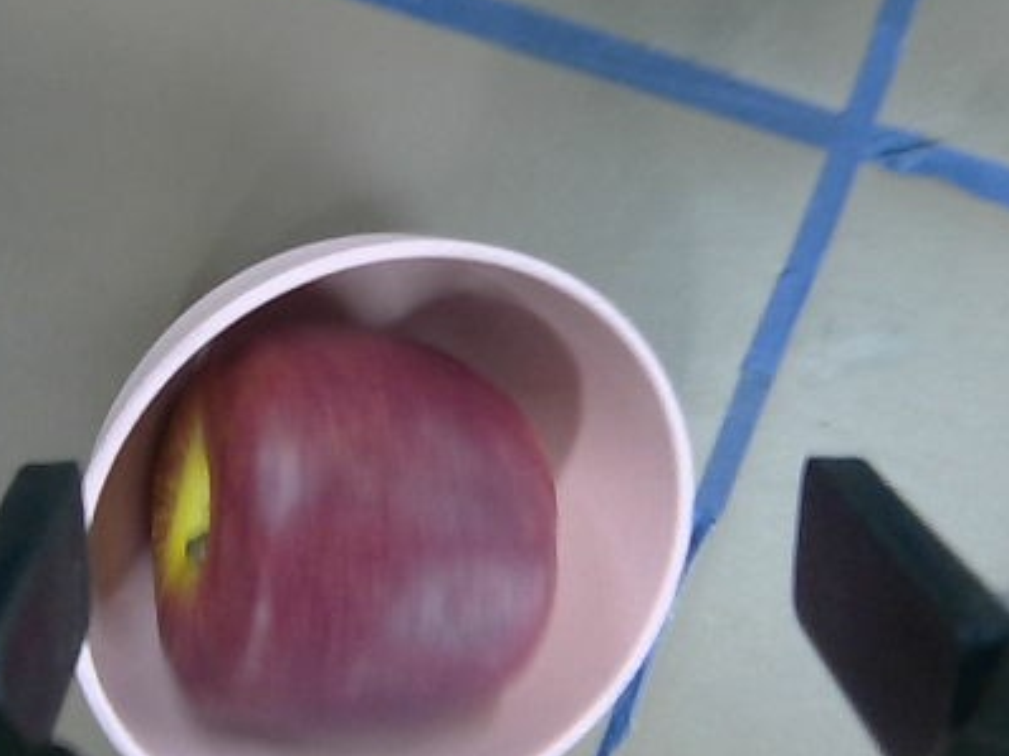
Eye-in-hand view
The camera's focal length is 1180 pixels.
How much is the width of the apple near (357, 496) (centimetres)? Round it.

8cm

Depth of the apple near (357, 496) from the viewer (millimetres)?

215mm

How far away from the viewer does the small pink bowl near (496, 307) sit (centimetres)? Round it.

24cm

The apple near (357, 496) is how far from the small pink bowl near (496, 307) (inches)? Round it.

2in

